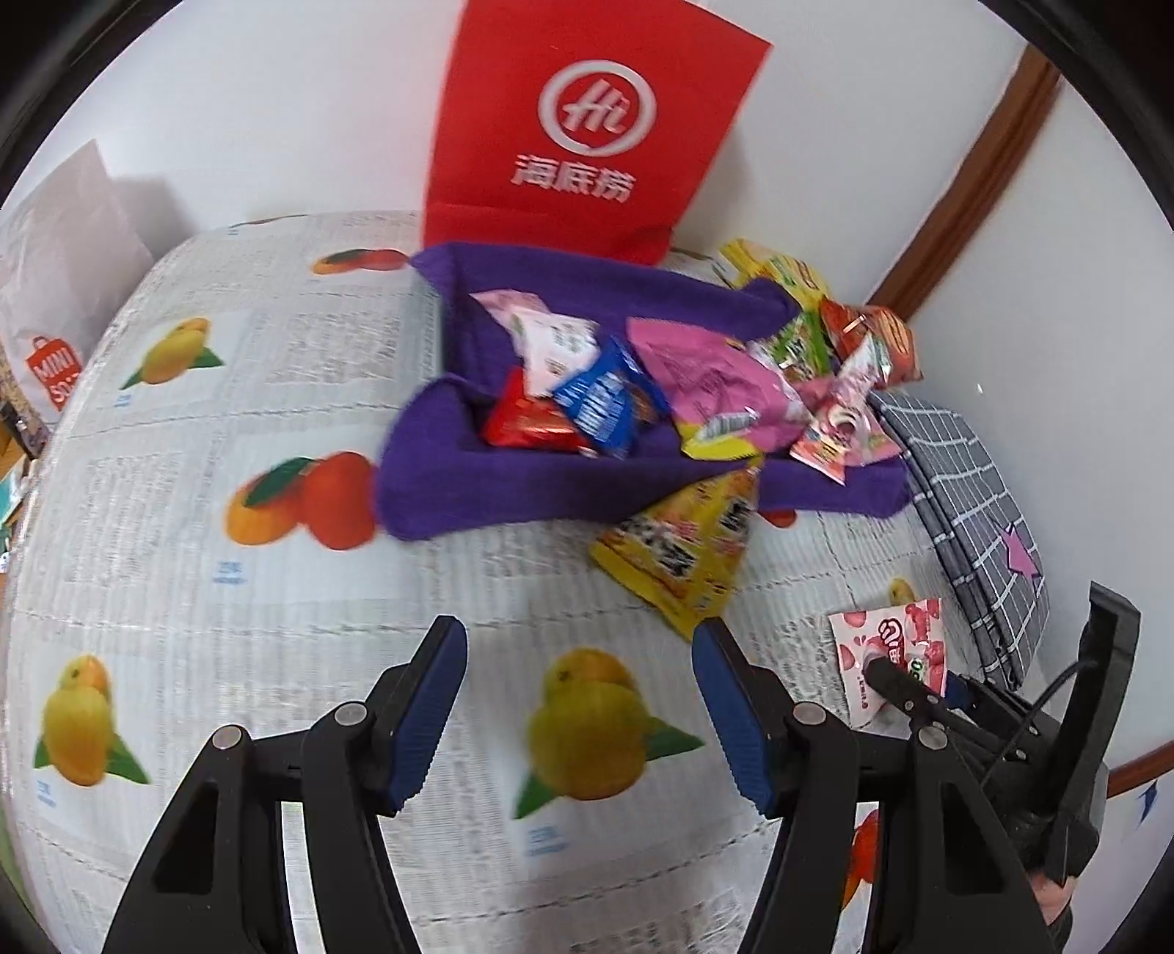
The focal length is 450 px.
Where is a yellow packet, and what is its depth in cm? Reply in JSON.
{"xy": [690, 551], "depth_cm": 19.2}
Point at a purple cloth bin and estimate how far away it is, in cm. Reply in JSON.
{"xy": [514, 485], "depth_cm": 19.1}
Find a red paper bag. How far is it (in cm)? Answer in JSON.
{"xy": [580, 125], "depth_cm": 24.1}
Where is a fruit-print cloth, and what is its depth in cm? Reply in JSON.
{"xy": [221, 441], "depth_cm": 18.3}
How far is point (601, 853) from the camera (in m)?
0.137
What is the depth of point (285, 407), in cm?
20.5
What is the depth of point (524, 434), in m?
0.221
